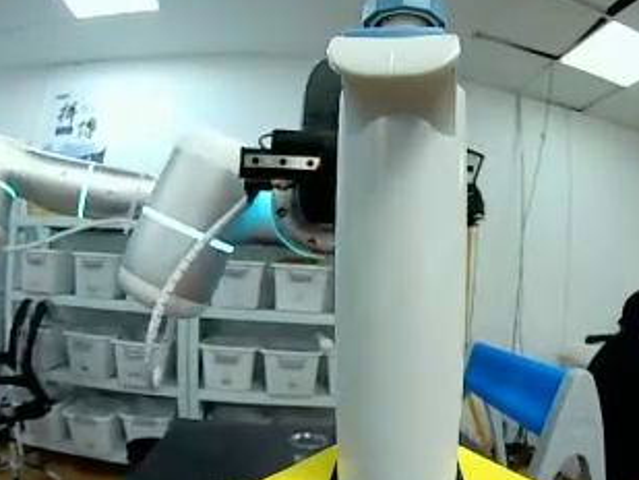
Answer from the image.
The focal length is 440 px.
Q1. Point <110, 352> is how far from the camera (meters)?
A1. 2.045 meters.

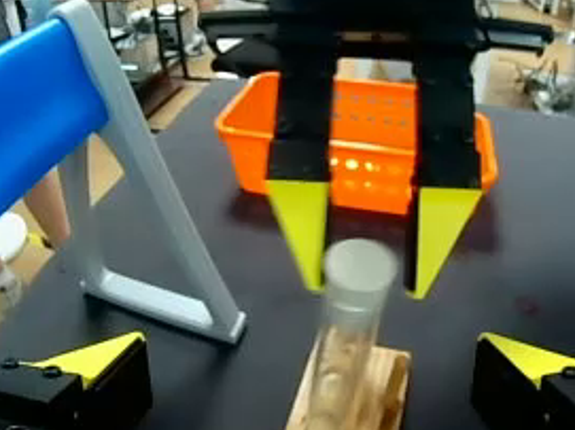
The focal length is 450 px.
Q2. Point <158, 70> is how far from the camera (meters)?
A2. 2.512 meters.

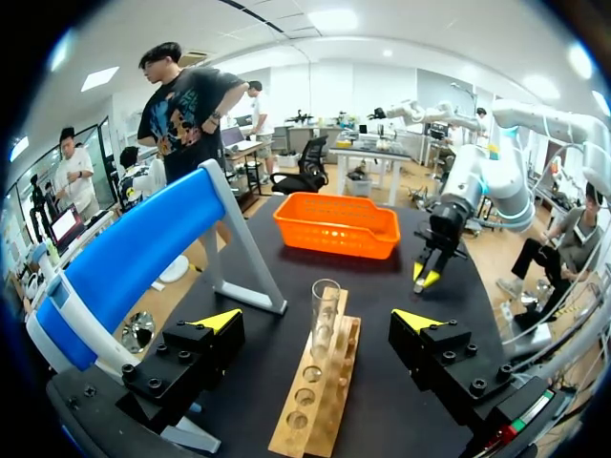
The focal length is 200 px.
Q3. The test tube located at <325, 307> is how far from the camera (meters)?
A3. 0.144 meters.

